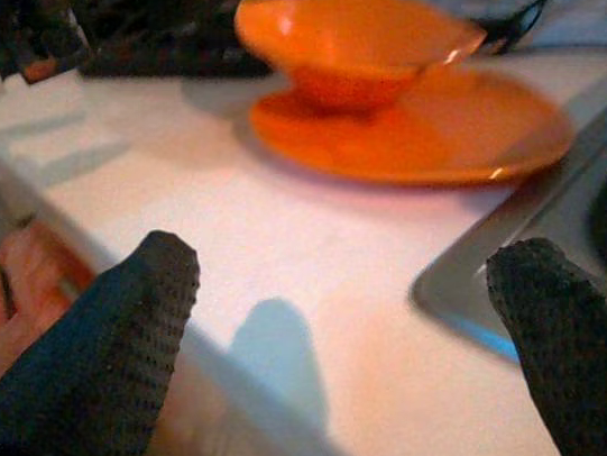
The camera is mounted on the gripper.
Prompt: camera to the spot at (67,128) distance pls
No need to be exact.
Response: Close to 43 cm.

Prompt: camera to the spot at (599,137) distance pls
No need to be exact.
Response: Close to 32 cm.

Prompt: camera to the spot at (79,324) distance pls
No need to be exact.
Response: Close to 7 cm.

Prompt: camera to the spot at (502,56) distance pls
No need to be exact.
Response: Close to 50 cm.

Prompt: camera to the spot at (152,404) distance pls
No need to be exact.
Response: Close to 8 cm.

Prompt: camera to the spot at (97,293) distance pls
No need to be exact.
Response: Close to 7 cm.

